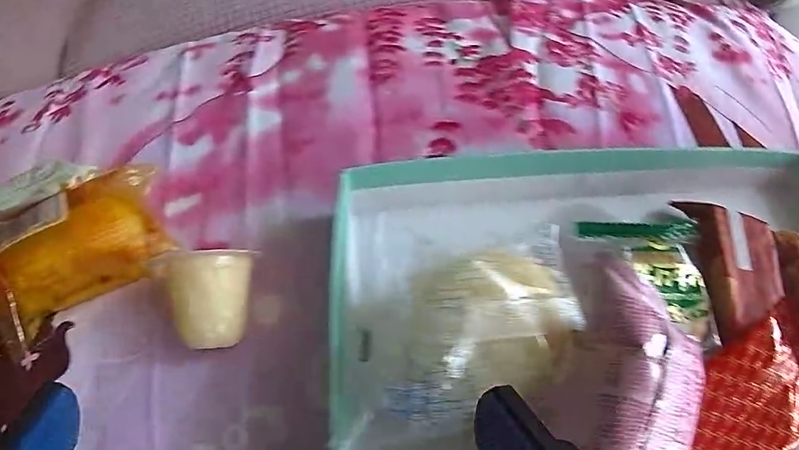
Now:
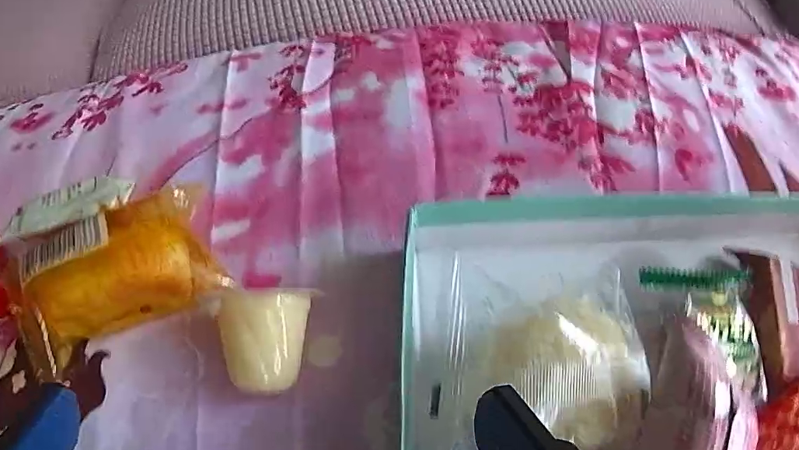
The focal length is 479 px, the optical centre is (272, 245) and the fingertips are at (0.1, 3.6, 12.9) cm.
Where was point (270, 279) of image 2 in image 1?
[219, 246]
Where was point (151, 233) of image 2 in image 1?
[107, 208]
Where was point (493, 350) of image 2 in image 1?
[415, 295]
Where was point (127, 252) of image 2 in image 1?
[86, 226]
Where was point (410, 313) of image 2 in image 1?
[344, 269]
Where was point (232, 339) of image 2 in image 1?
[181, 302]
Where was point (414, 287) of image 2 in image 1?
[349, 245]
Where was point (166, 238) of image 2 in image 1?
[121, 211]
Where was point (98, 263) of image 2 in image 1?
[59, 237]
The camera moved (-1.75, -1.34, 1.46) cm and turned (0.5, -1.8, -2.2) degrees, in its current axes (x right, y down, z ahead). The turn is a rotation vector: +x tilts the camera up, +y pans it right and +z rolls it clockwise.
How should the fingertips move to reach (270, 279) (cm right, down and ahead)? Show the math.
In image 1: (219, 246)
Lens distortion: small
With the camera's turn undone = (219, 246) rotated by (-0.5, 1.8, 2.2) degrees = (234, 248)
Shift in x = 234 − 270 = -36 px
Pixels from centre = 234 − 272 = -38 px
Depth = (focal length × move right − pixels from centre × move ahead) ÷ shift = (479 × (-1.75) − (-38) × 1.46) ÷ (-36) = (-838.25 − (-55.48)) ÷ (-36) = -782.77 ÷ (-36) = 21.7 cm
Right of the camera = (x − centre x) × depth ÷ focal length = (270 − 272) × 21.7 ÷ 479 = -0.1 cm
Down from the camera = (y − centre y) × depth ÷ focal length = (279 − 245) × 21.7 ÷ 479 = 1.5 cm
From the fingertips = (right, down, depth) − fingertips = (-0.1, 1.5, 21.7) − (0.1, 3.6, 12.9) = (-0.2, -2.1, 8.8) cm
Is that point where the fingertips would close? no
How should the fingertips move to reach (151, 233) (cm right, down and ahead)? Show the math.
In image 1: (107, 208)
Lens distortion: too large to triangulate
Depth by eye ≈ 19.7 cm
Right of the camera = (x − centre x) × depth ÷ focal length = (151 − 272) × 19.7 ÷ 479 = -5.0 cm
Down from the camera = (y − centre y) × depth ÷ focal length = (233 − 245) × 19.7 ÷ 479 = -0.5 cm
From the fingertips = (right, down, depth) − fingertips = (-5.0, -0.5, 19.7) − (0.1, 3.6, 12.9) = (-5.1, -4.1, 6.8) cm
Is that point where the fingertips would close? no
